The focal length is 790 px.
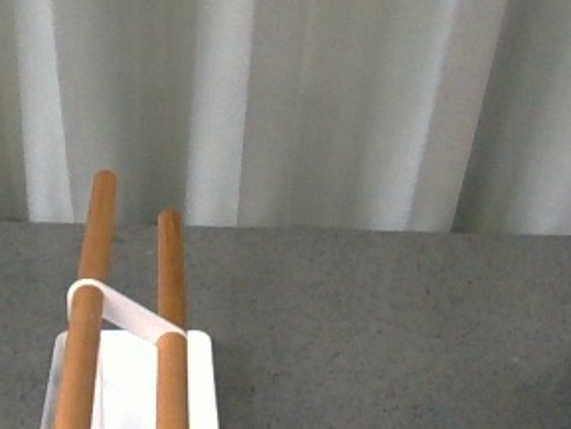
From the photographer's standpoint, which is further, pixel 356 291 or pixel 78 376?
pixel 356 291

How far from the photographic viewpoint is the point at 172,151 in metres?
0.70

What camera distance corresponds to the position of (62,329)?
558 mm

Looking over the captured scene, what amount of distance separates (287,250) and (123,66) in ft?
0.69

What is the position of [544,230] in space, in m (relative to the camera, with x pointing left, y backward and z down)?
(-0.242, -0.772, 0.016)

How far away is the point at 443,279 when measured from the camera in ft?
2.23

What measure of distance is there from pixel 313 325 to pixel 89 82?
263 millimetres

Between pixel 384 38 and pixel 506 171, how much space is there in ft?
0.62

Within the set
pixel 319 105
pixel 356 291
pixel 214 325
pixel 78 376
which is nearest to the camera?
pixel 78 376

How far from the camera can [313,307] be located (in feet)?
2.03

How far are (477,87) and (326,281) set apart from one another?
20.4 centimetres

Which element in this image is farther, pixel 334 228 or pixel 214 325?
pixel 334 228

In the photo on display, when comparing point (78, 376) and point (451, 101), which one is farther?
point (451, 101)

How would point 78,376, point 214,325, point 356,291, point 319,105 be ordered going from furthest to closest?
point 319,105 → point 356,291 → point 214,325 → point 78,376

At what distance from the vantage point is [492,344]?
600mm

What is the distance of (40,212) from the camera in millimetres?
700

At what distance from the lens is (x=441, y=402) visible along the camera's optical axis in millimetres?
535

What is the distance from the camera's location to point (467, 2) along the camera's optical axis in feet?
2.06

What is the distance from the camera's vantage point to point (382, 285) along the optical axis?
0.66 metres

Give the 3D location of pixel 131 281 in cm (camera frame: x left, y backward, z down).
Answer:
(12.3, -62.2, 5.4)

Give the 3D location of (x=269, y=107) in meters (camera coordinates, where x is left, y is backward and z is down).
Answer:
(0.014, -0.666, -0.088)

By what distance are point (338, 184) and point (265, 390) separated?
0.28 m

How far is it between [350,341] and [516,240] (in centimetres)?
24.7
